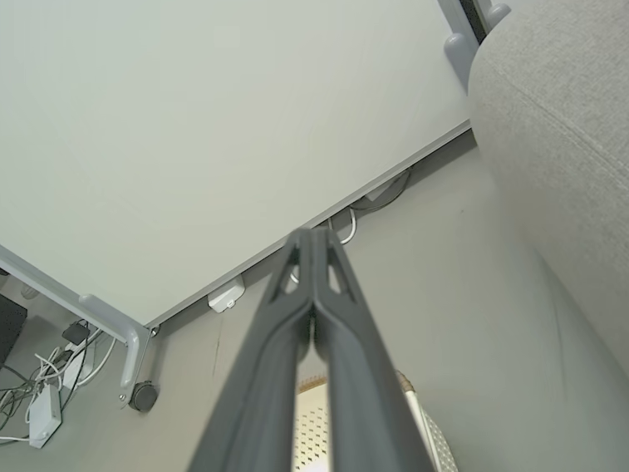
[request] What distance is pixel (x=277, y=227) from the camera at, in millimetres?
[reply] 886 millimetres
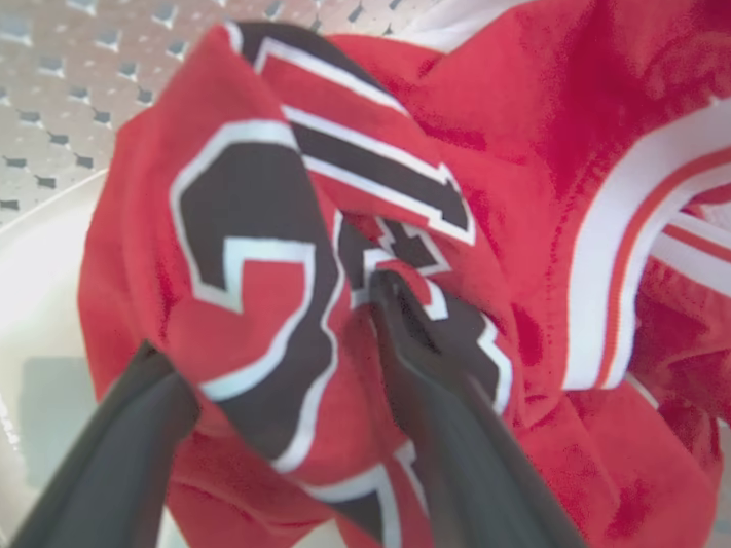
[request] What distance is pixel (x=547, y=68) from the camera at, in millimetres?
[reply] 118 millimetres
